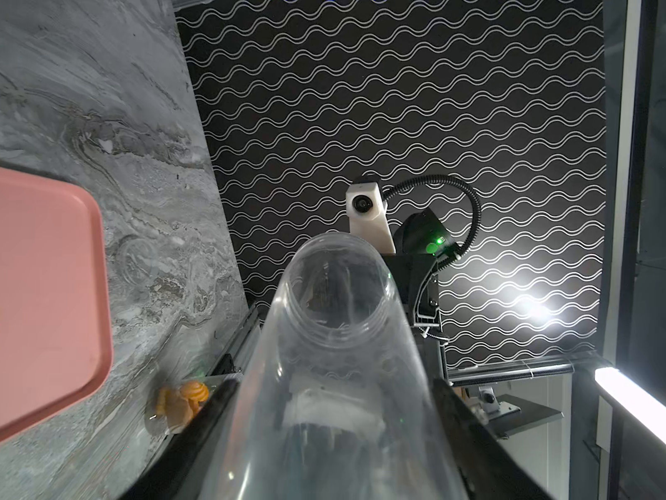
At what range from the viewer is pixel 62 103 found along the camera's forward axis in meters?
0.324

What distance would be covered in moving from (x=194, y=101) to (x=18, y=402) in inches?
22.53

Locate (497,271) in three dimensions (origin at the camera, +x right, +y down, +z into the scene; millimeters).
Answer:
(429, 50, 726)

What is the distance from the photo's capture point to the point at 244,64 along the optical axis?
654 millimetres

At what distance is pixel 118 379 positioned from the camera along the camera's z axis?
1.197 ft

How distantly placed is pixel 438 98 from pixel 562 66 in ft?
0.892

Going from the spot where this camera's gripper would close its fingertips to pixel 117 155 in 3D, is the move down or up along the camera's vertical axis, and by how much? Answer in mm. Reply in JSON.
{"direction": "up", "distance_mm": 173}

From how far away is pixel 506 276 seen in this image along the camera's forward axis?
727 mm

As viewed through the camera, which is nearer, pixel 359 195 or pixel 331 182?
pixel 359 195

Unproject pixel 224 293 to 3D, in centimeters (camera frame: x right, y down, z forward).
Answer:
(-25.1, 9.2, 65.7)

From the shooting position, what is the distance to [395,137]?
2.185 feet

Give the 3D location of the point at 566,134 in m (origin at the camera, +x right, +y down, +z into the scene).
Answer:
(0.541, -0.251, 0.629)

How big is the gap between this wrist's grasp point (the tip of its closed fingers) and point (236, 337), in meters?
0.654

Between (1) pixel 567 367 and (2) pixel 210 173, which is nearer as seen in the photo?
(2) pixel 210 173

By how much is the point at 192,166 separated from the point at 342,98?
14.59 inches

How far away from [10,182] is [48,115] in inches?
3.57

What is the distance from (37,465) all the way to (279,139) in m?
0.627

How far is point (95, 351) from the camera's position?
13.21 inches

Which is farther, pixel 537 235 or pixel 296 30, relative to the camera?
pixel 537 235

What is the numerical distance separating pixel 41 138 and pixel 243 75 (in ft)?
1.531

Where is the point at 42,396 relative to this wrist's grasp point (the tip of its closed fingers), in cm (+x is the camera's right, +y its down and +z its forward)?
(-28.1, 8.6, 18.1)

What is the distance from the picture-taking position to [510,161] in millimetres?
654

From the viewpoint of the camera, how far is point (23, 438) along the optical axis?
10.39 inches

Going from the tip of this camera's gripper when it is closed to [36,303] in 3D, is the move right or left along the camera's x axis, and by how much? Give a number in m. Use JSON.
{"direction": "left", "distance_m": 0.293}

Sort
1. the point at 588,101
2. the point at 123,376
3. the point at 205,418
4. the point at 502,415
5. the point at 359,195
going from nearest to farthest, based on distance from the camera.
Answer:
the point at 205,418 → the point at 359,195 → the point at 123,376 → the point at 588,101 → the point at 502,415

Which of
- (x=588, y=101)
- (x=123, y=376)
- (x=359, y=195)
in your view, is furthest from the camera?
(x=588, y=101)

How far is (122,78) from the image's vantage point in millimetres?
419
